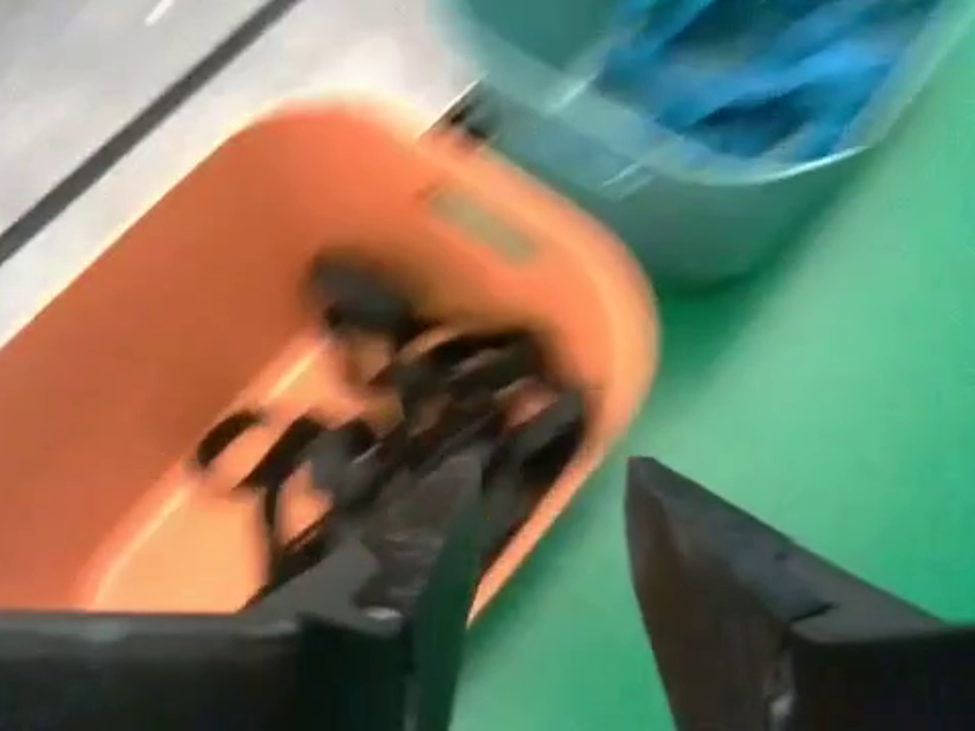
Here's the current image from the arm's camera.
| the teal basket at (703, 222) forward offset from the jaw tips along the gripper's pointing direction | 7in |
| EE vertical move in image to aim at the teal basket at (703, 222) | up |
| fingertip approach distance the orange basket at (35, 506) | 6in |
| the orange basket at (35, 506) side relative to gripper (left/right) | left |
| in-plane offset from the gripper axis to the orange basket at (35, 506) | left by 8in and down by 4in |
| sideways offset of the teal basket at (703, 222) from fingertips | right by 3in |
